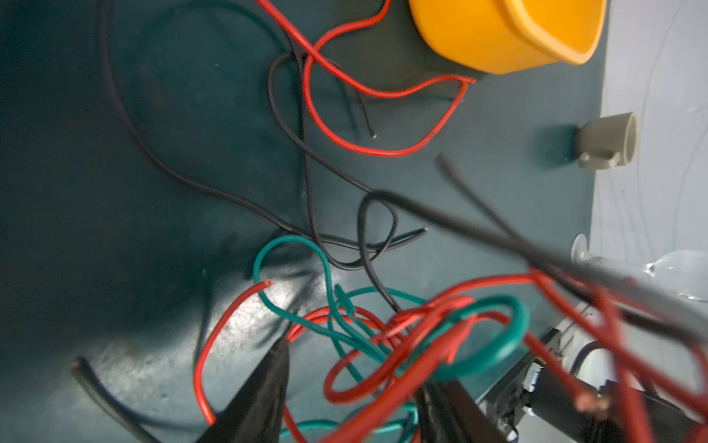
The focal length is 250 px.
Question: I'd like the distance from the camera to the spot at (227, 147).
Answer: 0.116 metres

Question: I'd like the distance from the camera to the spot at (563, 175).
Answer: 0.349 metres

Question: I'd like the distance from the camera to the spot at (339, 289).
Answer: 0.151 metres

Question: I'd like the distance from the camera to the spot at (108, 141).
Answer: 0.093 metres

Question: I'd like the distance from the camera to the spot at (528, 197).
Answer: 0.295 metres

Question: I'd like the distance from the camera to the spot at (417, 37).
Answer: 0.174 metres

